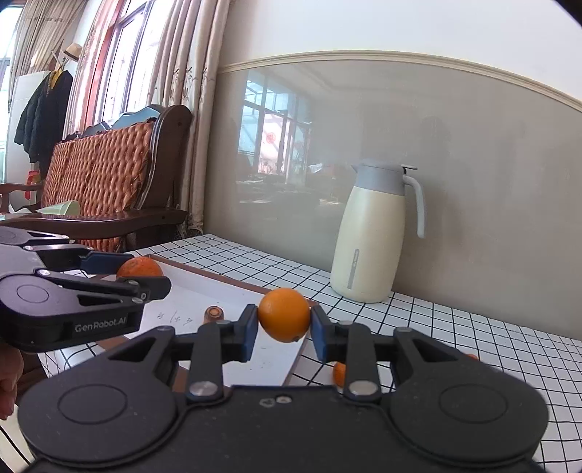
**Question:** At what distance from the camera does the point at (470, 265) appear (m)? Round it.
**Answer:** 0.50

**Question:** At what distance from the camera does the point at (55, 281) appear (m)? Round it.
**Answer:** 0.11

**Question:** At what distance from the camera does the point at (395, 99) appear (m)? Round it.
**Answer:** 0.53

